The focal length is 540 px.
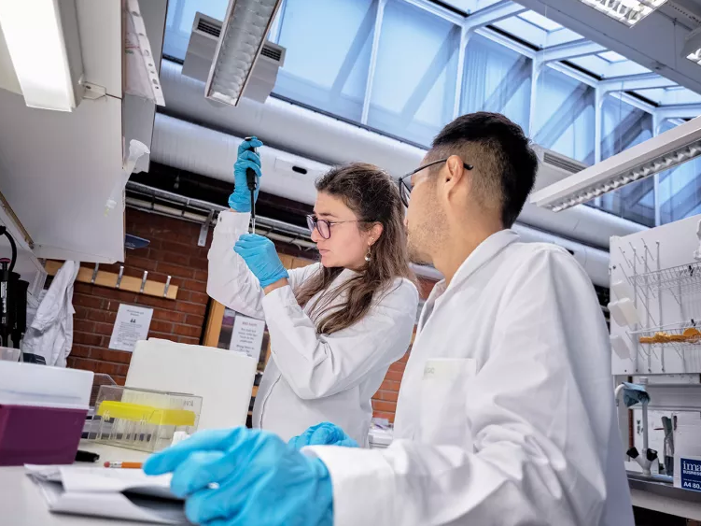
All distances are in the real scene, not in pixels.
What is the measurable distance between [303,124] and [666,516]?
287 centimetres

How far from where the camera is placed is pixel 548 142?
509cm

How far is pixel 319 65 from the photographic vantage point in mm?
4328

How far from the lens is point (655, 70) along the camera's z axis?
3223 millimetres

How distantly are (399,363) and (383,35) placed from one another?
9.70 ft

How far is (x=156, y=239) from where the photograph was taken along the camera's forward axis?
14.8 ft

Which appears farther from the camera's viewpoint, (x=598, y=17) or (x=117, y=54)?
(x=598, y=17)

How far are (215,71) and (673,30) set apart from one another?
2.48m

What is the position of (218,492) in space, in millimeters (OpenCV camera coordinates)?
(-120, 210, 495)

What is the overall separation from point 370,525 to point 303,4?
4.30 m

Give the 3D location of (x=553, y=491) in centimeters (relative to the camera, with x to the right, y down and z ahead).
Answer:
(23, 26, 61)

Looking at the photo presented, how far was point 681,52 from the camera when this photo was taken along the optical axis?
2935mm

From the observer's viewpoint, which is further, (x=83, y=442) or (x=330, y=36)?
(x=330, y=36)

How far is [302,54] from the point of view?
4.25 metres

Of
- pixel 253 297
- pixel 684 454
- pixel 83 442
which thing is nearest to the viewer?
pixel 83 442

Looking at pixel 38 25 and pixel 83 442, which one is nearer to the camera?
pixel 38 25

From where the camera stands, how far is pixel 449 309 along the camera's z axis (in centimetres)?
100

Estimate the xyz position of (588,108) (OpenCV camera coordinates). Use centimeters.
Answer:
(236, -153, 529)

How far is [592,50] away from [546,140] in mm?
915

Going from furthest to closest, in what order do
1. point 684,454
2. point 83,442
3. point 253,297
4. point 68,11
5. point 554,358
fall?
point 684,454, point 253,297, point 83,442, point 68,11, point 554,358

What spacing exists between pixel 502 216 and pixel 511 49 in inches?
176

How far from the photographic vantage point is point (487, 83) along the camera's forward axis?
4.88m

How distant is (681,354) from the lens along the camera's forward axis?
260 centimetres
